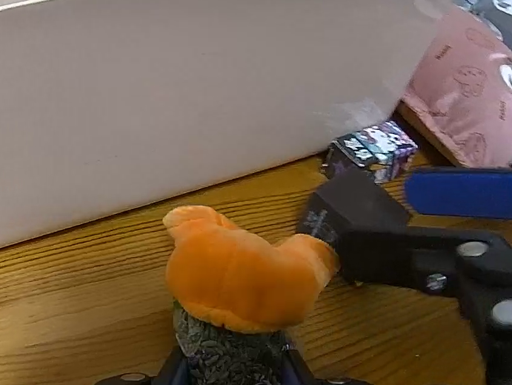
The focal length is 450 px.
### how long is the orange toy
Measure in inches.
around 1.8 in

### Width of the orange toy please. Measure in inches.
around 1.2 in

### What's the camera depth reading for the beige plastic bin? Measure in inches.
around 4.8 in

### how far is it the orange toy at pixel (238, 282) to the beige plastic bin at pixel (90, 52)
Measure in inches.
around 3.2 in

